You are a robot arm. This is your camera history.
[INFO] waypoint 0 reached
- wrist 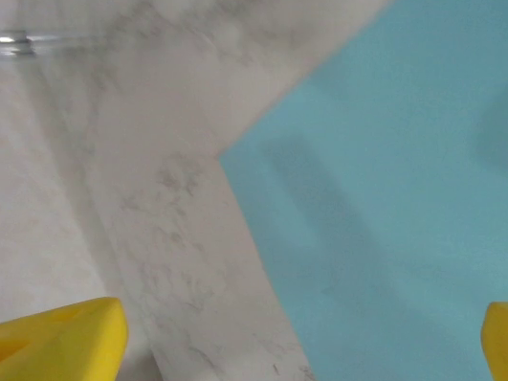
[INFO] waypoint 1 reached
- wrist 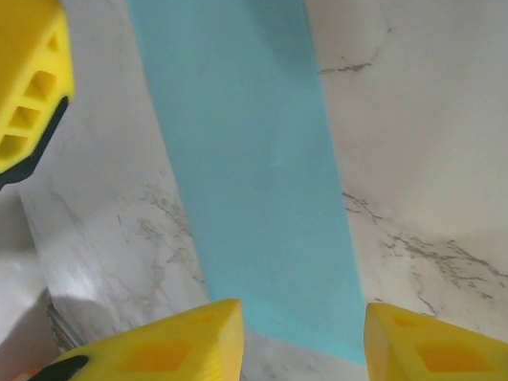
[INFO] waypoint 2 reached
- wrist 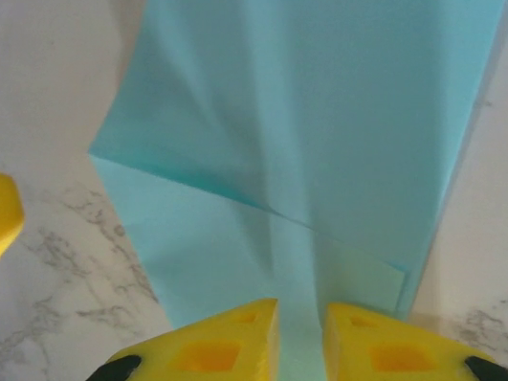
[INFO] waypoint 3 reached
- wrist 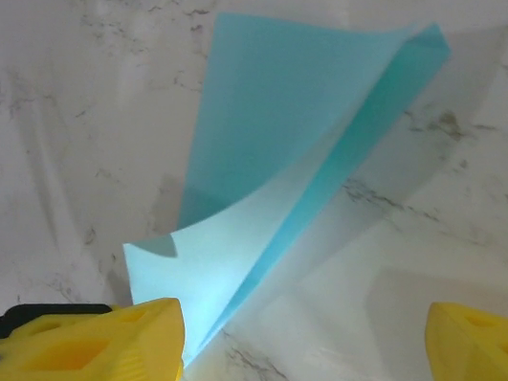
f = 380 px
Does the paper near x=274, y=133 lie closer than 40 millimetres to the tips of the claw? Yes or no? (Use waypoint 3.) no
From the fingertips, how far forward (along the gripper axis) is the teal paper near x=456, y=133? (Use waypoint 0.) 40 millimetres
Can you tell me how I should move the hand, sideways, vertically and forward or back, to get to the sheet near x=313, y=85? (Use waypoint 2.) right by 2 millimetres, up by 53 millimetres and forward by 23 millimetres
